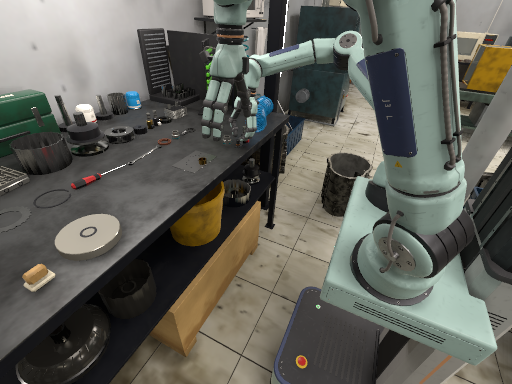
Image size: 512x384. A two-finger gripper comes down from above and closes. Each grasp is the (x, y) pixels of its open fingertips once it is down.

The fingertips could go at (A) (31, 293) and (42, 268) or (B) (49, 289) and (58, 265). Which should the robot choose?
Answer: A

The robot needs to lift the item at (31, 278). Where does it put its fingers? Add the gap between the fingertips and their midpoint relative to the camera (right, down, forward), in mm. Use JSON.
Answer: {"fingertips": [[15, 294], [61, 266]], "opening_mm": 89, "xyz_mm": [-480, 195, 569]}

